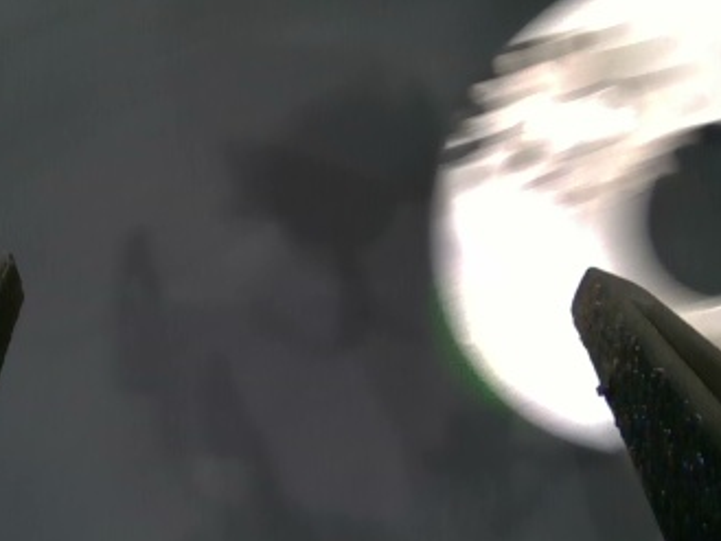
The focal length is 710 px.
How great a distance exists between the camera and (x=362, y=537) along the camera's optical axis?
0.23 meters

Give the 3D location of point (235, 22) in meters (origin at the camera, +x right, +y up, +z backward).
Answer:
(-0.034, 0.067, -0.192)

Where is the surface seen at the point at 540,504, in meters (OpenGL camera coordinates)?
(0.055, -0.073, -0.229)

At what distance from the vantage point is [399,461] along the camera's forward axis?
22.2cm

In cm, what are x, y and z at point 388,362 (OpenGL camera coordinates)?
(0.8, -2.8, -21.5)

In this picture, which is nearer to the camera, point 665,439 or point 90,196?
point 665,439

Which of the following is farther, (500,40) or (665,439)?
(500,40)

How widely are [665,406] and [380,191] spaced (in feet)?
0.38

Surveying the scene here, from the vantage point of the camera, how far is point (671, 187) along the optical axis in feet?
0.69

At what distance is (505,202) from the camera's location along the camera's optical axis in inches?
7.95

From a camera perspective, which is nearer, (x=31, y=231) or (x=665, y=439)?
(x=665, y=439)

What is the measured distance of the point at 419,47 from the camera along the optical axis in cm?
19.8

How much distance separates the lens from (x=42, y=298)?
0.20m

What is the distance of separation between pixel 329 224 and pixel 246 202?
0.03 m

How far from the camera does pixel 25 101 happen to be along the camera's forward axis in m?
0.19

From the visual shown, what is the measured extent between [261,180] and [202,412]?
0.07m

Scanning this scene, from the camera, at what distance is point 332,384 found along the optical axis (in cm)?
21.5

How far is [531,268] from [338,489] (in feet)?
0.29

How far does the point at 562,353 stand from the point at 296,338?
0.07m

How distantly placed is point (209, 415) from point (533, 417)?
0.10m

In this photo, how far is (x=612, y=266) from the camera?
20.8 cm
